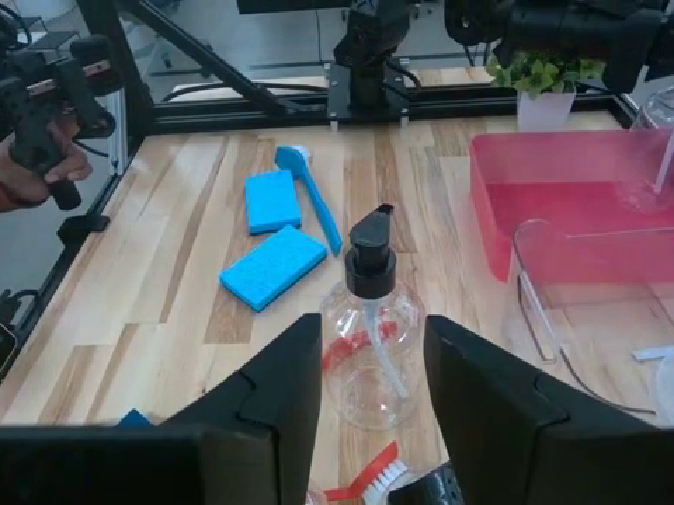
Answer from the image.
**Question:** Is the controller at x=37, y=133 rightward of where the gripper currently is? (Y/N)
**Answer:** N

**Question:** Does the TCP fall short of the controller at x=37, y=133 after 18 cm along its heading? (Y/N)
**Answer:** Y

